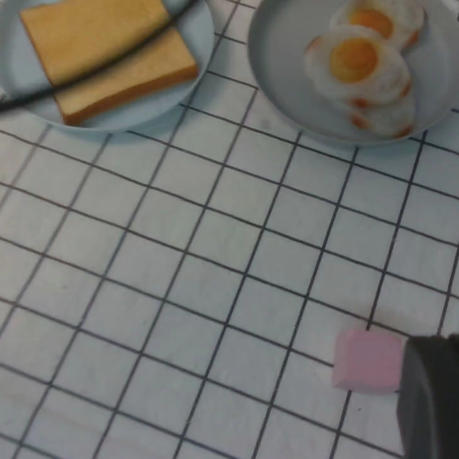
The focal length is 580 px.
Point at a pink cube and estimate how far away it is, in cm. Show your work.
Pixel: (367, 370)
Edge pixels: (365, 392), (371, 331)
Size in the image = √((371 - 365)² + (392 - 331)²) = 61 px
True size ≈ 4.0 cm
Distance = focal length × true size / size in the image = 580 × 4.0 / 61 = 38.0 cm
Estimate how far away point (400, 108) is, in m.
0.48
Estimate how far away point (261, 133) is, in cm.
47.4
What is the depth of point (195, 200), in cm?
44.9
